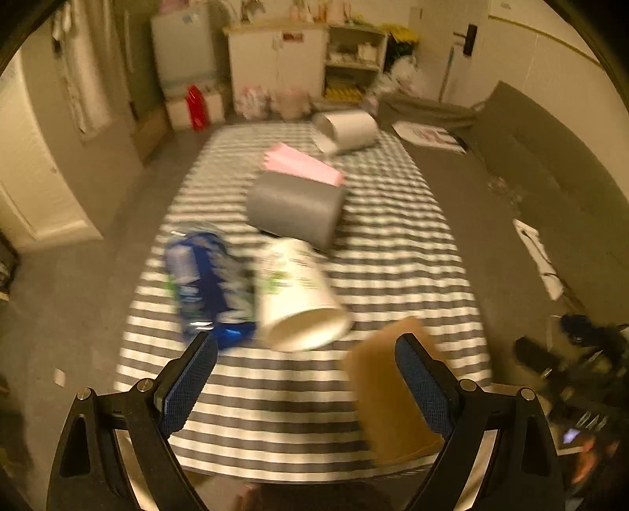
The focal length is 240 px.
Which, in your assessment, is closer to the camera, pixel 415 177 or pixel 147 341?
pixel 147 341

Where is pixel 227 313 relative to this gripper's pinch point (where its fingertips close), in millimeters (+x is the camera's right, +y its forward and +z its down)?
(-55, 31, -4)

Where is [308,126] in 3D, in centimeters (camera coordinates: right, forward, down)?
(0.8, 45.6, -30.6)

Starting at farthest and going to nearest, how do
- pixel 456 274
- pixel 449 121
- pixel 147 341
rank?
pixel 449 121
pixel 456 274
pixel 147 341

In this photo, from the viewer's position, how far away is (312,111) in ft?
5.437

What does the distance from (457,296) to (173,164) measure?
1584 millimetres

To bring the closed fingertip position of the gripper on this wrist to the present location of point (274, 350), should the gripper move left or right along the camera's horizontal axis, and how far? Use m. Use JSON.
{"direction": "left", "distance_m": 0.027}

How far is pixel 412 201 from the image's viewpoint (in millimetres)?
328

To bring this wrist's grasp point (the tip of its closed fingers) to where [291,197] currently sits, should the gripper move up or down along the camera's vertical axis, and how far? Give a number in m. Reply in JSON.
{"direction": "up", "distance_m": 0.104}

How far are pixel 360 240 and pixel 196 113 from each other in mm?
1843

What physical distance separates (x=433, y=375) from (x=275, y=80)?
2053 millimetres

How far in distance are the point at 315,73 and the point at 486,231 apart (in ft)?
5.530

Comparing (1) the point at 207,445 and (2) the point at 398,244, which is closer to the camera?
(1) the point at 207,445

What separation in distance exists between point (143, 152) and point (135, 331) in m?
1.651

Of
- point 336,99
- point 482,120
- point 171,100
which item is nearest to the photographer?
point 482,120

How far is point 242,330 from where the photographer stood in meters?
0.179

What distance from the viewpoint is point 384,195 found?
331mm

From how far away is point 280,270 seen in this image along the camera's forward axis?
188 millimetres

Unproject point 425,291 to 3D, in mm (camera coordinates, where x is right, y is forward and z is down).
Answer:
(133, 243, 24)

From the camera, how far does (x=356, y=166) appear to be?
0.370 meters

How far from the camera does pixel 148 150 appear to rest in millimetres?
1314

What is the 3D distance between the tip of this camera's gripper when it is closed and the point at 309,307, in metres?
0.031

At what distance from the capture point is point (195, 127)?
1.516 meters

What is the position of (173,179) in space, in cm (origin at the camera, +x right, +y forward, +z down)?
(-75.0, 116.4, -51.4)

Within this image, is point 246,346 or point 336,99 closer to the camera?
point 246,346

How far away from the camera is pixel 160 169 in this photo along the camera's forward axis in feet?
4.046

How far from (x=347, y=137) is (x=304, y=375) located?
0.358m
